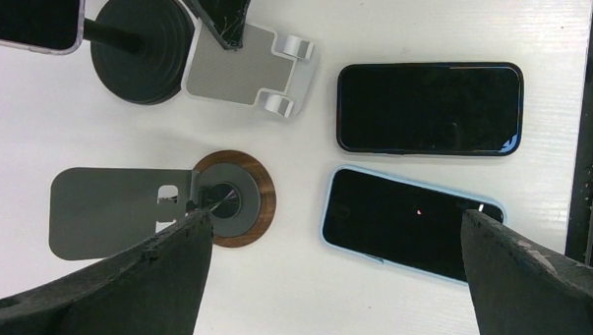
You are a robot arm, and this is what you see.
Input: Out of pixel (278, 324) and pixel (530, 55), which is closer in?
Output: It's pixel (530, 55).
Input: Does pixel (502, 168) fall at a range of less than 5.7 in from the camera?
Output: No
Input: quick q: pixel (583, 182) under 20 in from the cam?
Output: Yes
Input: What's the spatial distance between pixel (434, 172) and pixel (583, 182)?
Output: About 5 in apart.
Input: Could you estimate how far pixel (434, 172) is from the camera?
Output: 14 in or so.
Input: how far away is pixel (547, 324) from the camera in this shot
Output: It's roughly 3 in from the lens.
Input: Depth to pixel (30, 264), please.
Output: Roughly 20 in from the viewpoint.
